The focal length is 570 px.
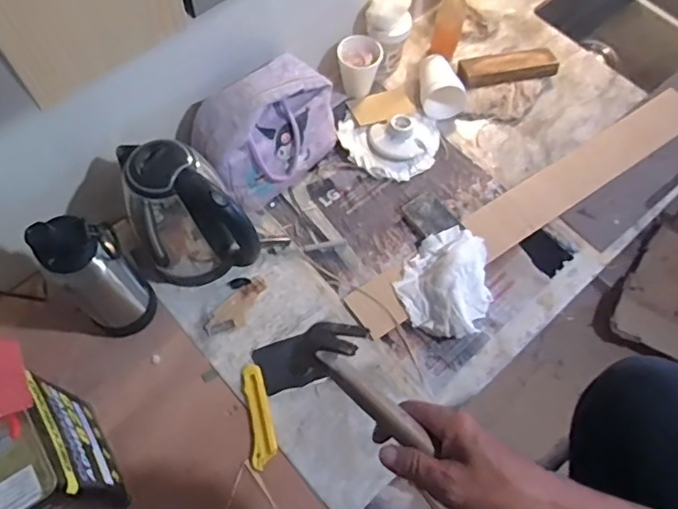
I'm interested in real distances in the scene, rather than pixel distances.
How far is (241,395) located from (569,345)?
117.6 centimetres

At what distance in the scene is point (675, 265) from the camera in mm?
1707

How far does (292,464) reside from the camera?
760 millimetres

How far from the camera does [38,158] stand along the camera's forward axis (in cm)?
76.3

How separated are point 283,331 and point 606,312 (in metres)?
1.21

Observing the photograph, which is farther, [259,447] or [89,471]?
[259,447]

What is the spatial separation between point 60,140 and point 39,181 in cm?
6.3

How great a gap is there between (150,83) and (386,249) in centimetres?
44.9

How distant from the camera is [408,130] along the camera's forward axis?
3.091 feet

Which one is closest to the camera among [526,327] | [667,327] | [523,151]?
[526,327]

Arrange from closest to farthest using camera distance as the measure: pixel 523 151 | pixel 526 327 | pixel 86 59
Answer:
pixel 86 59 < pixel 526 327 < pixel 523 151

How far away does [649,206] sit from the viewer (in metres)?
0.96

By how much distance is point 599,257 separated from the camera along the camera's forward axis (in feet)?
2.97

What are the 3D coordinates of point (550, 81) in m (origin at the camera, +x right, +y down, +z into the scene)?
(0.391, -0.320, 1.054)

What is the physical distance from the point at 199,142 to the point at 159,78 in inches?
5.67

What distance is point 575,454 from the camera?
0.65m

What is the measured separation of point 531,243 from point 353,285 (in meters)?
0.29

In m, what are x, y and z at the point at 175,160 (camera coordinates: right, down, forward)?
(-0.208, -0.120, 0.723)

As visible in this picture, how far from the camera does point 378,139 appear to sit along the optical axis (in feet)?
3.13

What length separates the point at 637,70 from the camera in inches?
57.81

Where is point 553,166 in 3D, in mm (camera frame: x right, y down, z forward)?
(366, -151, 973)

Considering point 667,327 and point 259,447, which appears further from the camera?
point 667,327

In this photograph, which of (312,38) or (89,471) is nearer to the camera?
(89,471)
